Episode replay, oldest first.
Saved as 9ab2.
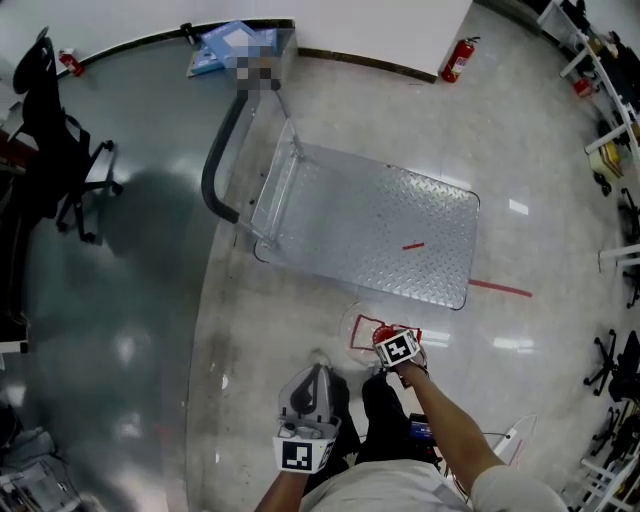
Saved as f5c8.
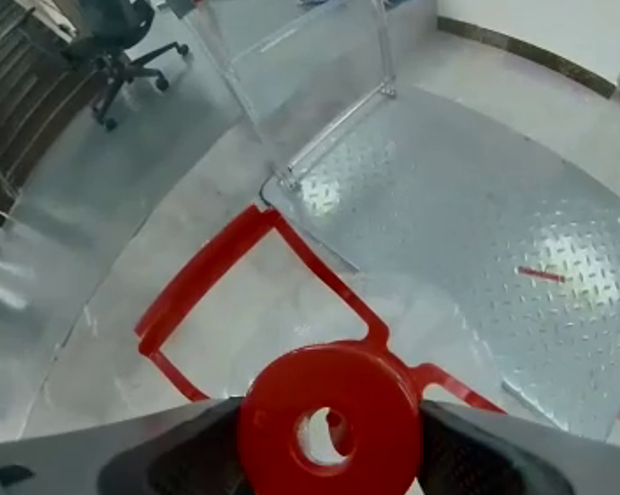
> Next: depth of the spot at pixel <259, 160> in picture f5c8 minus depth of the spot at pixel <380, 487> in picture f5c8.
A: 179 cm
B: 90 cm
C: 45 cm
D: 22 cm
B: 90 cm
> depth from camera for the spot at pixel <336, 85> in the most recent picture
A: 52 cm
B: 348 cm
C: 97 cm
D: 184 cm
C: 97 cm
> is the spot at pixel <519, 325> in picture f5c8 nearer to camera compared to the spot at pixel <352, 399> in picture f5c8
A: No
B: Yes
A: No
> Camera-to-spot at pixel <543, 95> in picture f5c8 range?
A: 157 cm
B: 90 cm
B: 90 cm
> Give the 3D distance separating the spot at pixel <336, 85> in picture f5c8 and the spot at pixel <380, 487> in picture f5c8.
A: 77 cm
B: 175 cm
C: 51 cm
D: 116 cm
D: 116 cm
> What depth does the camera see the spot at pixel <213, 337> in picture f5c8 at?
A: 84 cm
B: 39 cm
A: 84 cm
